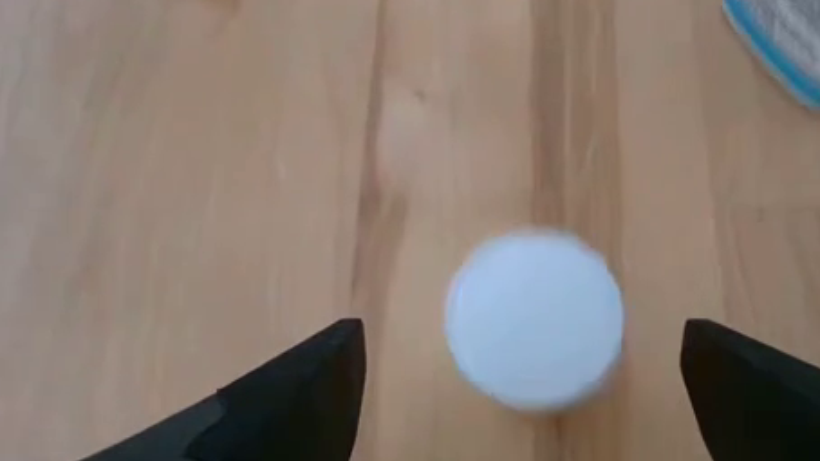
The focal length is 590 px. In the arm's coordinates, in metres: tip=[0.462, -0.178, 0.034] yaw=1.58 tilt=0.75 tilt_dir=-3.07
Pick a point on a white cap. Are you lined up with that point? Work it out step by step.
White cap: pixel (533, 317)
Going straight down, the gripper lands at: (521, 353)
Error right in the picture ≈ 0.002 m
Error up in the picture ≈ -0.001 m
Picture right, in the arm's axes = (cos(yaw), sin(yaw)) = (cos(1.58), sin(1.58)) = (-0.009, 1.000)
Picture up, in the arm's axes = (-sin(yaw), cos(yaw)) = (-1.000, -0.009)
Move = error right × picture right + error up × picture up = 0.002 × (-0.009, 1.000) + (-0.001) × (-1.000, -0.009) = (0.001, 0.002) m
Target = tip + move = (0.462, -0.178) + (0.001, 0.002) = (0.463, -0.176) m
Distance to move = √(0.001² + 0.002²) = 0.002 m
Lined up (within 0.02 m)? 0.002 < 0.02, so yes
